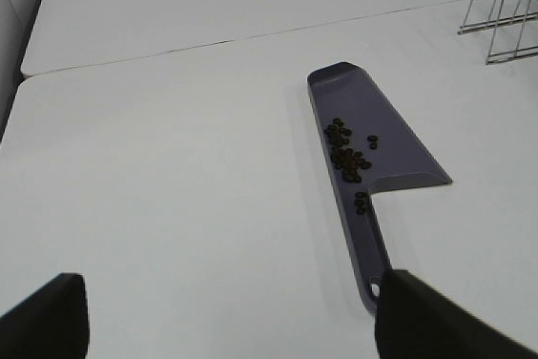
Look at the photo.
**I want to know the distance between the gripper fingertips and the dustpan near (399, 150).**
Around 41.7 cm, I'd say.

